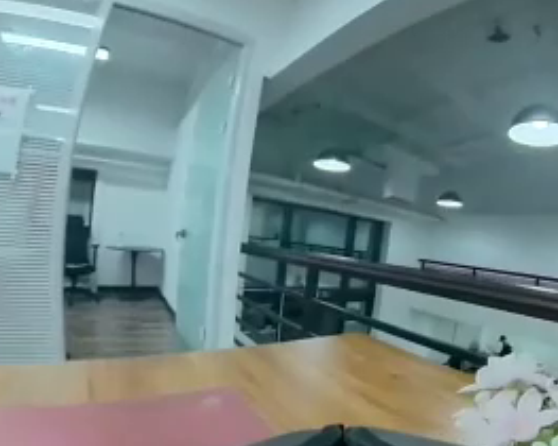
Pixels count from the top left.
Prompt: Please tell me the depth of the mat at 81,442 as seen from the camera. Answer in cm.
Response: Close to 33.7 cm.

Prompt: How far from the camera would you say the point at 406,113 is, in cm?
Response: The camera is 487.5 cm from the point at 406,113.

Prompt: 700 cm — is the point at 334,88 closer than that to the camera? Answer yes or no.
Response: Yes.

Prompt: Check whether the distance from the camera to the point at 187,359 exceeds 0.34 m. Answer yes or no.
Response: Yes.

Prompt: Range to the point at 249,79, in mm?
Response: Roughly 2218 mm.

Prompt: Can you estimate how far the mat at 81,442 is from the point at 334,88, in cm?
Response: About 498.7 cm.

